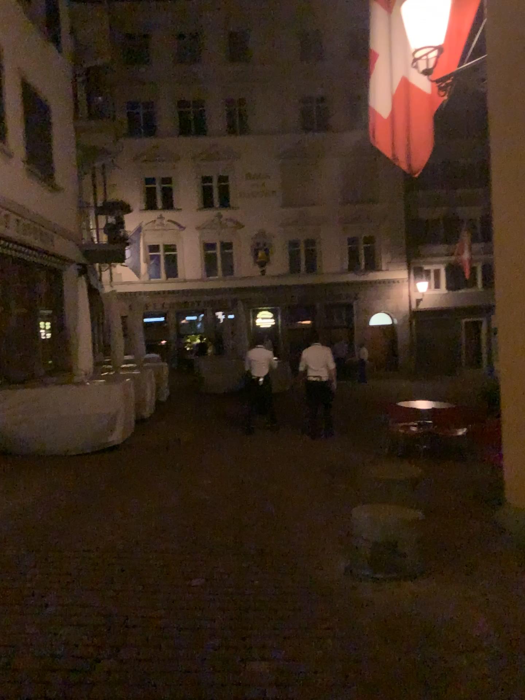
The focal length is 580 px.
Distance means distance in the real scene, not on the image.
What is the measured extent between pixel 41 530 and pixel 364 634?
2.82 metres

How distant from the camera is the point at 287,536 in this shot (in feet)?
15.1

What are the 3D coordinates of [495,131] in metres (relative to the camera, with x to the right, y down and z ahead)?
(1.75, -1.58, 4.34)

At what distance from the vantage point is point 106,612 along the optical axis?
3309 millimetres

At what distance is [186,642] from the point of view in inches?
119

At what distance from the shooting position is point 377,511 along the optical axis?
407 cm

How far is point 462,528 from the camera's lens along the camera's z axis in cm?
447

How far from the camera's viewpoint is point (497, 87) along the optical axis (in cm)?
423

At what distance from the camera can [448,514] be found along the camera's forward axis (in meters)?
4.76

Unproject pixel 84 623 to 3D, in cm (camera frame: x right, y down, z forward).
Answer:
(-97, 154, 319)

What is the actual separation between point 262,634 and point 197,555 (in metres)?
1.19

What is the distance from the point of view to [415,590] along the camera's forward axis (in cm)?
352

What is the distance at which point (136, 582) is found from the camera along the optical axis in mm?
3711

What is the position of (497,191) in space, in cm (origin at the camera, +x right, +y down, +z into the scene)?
(179, -114, 439)
